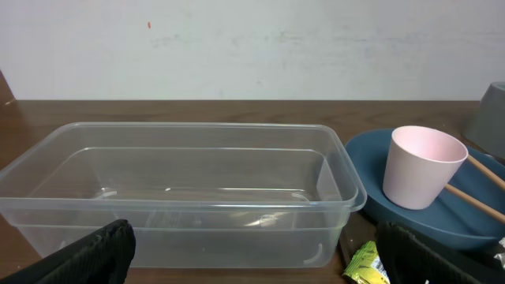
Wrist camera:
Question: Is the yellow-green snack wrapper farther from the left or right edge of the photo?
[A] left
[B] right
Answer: [A]

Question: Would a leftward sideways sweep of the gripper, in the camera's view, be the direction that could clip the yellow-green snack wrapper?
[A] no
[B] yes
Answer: [A]

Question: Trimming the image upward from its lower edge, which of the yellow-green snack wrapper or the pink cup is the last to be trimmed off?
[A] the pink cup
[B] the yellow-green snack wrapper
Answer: [A]

